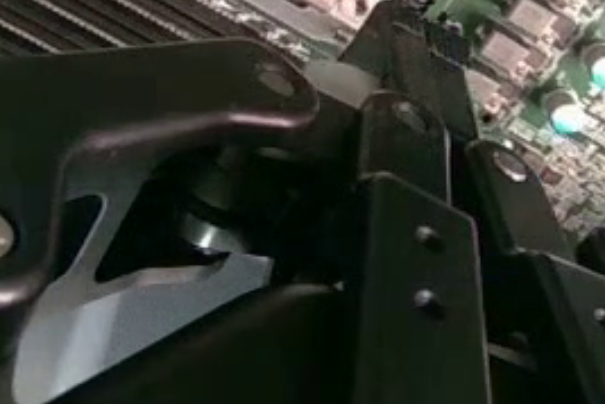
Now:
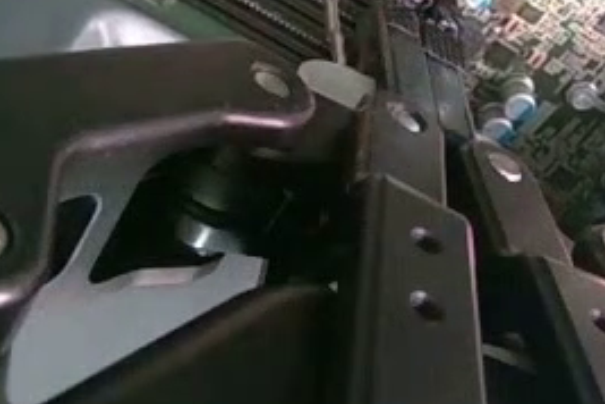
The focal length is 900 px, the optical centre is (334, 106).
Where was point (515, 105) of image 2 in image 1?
hidden
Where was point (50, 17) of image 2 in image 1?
hidden
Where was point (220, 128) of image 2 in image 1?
on the gripper
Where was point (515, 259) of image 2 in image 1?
on the gripper
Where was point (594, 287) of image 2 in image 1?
on the gripper
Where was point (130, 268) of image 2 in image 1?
on the gripper
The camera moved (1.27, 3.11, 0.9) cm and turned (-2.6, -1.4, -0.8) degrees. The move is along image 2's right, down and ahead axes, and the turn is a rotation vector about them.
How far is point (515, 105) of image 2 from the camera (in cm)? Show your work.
Match in image 1: hidden, so can't triangulate
Depth: about 22.4 cm
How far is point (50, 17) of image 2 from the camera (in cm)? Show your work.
Match in image 1: hidden, so can't triangulate
Depth: about 20.6 cm
